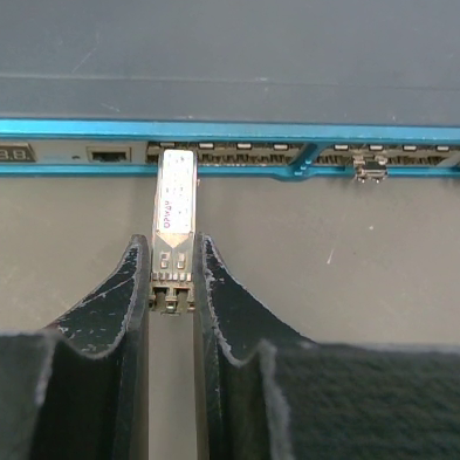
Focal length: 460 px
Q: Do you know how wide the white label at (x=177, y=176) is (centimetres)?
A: 1.2 centimetres
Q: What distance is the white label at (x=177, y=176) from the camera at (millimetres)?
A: 154 millimetres
